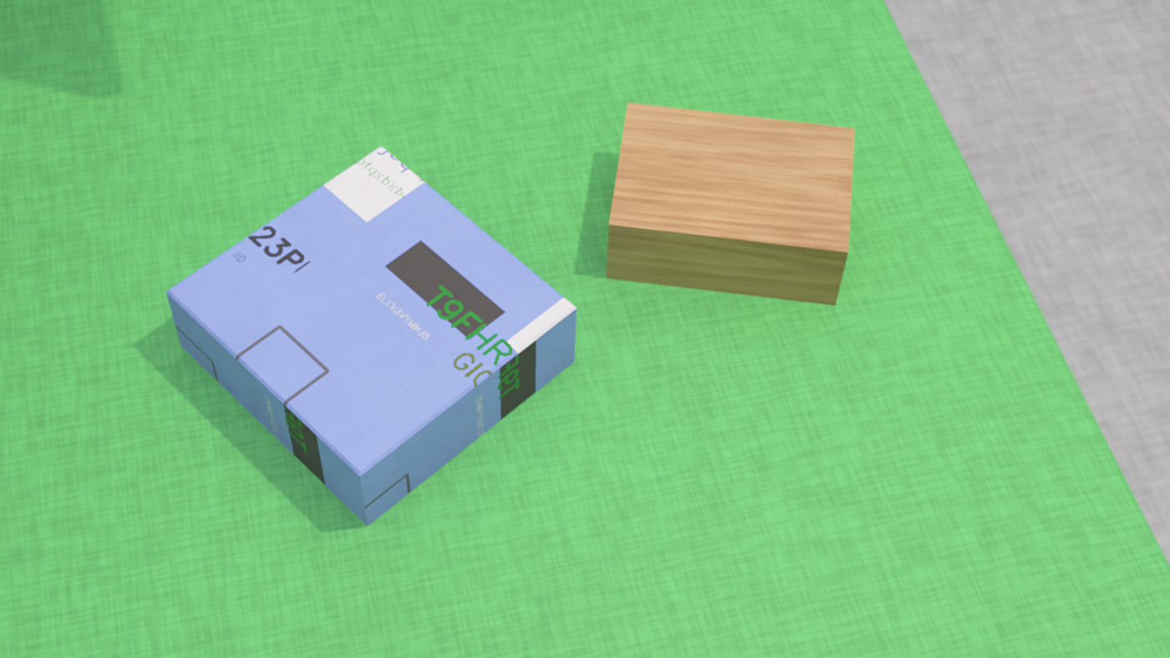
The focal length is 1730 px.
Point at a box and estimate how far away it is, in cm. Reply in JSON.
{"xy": [374, 331], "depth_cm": 49.5}
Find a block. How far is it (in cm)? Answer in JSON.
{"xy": [731, 204], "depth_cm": 52.9}
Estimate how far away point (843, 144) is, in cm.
54.4
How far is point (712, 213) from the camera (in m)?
0.526
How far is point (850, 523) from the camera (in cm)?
49.5
